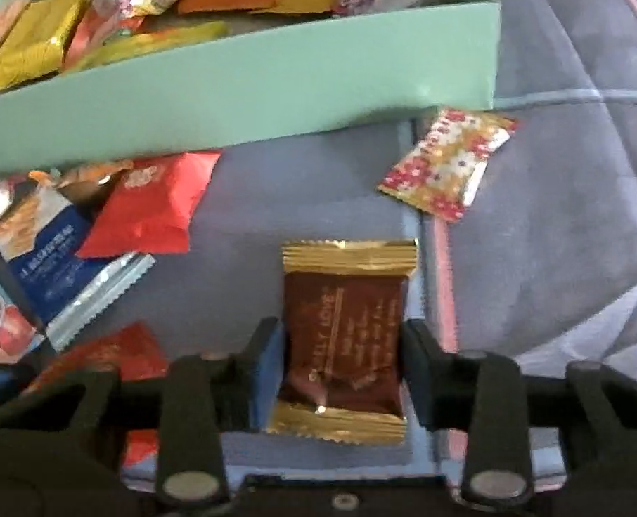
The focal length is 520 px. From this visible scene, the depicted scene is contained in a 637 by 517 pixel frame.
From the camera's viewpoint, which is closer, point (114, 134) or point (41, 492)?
point (41, 492)

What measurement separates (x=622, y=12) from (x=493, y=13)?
0.498ft

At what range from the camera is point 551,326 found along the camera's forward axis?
0.165 meters

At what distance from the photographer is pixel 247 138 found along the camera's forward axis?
0.785 feet

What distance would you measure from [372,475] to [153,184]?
14.1 centimetres

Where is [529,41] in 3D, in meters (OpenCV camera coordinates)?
(0.115, -0.118, 0.251)

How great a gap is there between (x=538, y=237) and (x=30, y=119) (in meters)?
0.233

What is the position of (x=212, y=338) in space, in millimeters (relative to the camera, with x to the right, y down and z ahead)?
(-38, 29, 186)

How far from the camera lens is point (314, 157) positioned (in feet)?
0.751

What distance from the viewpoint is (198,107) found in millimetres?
222

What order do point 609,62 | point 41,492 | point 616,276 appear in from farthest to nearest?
point 609,62
point 616,276
point 41,492

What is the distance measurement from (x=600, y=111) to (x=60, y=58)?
32.1cm

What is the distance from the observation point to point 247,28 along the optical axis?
295 mm

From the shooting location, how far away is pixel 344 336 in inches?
5.32

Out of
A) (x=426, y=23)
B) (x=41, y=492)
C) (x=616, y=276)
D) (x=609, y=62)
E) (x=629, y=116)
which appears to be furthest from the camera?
(x=609, y=62)

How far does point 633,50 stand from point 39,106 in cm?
31.4

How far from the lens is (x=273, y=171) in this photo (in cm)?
22.9

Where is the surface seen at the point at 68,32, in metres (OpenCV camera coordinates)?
(-0.178, -0.153, 0.311)

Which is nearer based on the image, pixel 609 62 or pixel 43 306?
pixel 43 306

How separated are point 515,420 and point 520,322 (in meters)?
0.107

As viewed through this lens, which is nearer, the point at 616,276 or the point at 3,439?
the point at 3,439

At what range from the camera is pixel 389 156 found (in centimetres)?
22.2

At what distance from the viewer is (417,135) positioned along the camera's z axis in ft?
0.739
